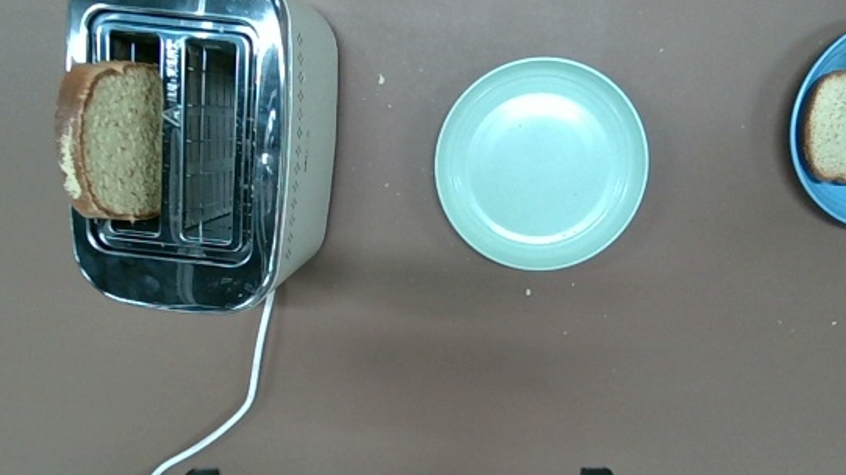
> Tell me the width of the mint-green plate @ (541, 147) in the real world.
19.8 centimeters.
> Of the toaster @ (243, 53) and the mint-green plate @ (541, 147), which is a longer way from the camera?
The mint-green plate.
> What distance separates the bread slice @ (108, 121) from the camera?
38.8 centimeters.
